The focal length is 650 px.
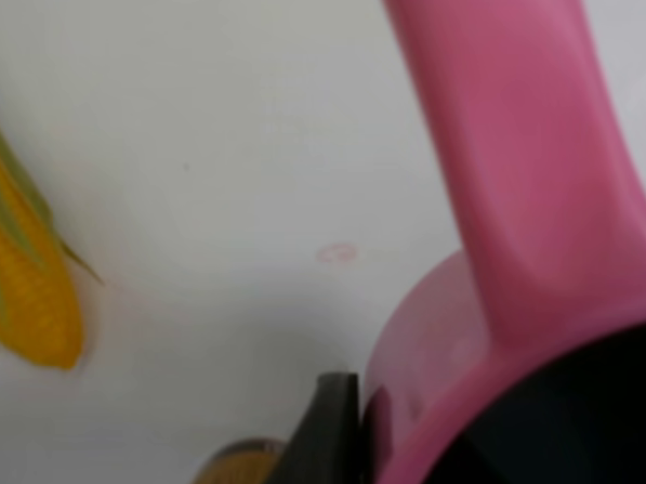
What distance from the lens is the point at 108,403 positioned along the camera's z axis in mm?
282

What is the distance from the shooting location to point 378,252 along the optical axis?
0.286 m

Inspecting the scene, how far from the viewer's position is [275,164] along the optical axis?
288 mm

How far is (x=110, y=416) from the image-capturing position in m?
0.281

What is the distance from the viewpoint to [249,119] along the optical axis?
29.1cm

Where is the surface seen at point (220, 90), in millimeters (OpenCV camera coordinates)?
(-45, -67, 294)

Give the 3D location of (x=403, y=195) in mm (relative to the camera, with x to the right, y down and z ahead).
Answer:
(35, -20, 286)

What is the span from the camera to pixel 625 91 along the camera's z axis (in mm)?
287

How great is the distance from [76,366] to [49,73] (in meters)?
0.125

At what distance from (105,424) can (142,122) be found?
131mm

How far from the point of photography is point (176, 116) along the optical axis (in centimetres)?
29.3

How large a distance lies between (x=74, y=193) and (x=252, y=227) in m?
0.077

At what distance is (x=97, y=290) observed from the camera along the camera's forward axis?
0.283m

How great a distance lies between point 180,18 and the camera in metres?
0.293

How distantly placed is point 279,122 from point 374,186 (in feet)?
0.166

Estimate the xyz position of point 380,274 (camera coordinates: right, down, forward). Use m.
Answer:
(0.025, 0.014, 0.286)

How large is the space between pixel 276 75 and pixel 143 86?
0.059 m

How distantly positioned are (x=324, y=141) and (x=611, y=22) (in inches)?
5.34
